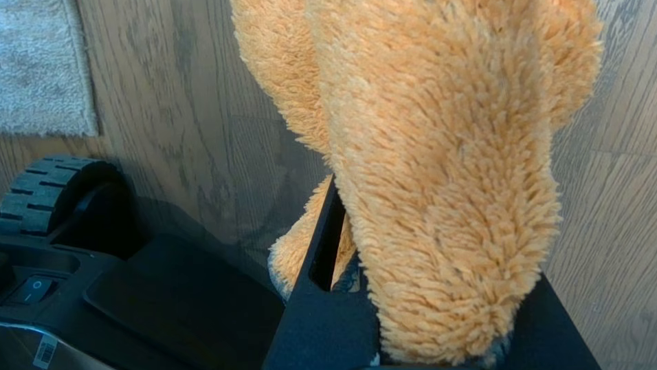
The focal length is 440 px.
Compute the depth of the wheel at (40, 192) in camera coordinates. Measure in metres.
I'd estimate 0.434m.

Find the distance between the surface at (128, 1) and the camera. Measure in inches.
Roughly 16.8in from the viewpoint.

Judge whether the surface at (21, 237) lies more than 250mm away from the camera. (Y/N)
Y.

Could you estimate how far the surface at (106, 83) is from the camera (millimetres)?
Looks like 475mm.

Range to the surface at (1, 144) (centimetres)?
The surface at (1, 144) sits about 53.7cm away.

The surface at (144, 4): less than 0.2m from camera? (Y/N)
N.

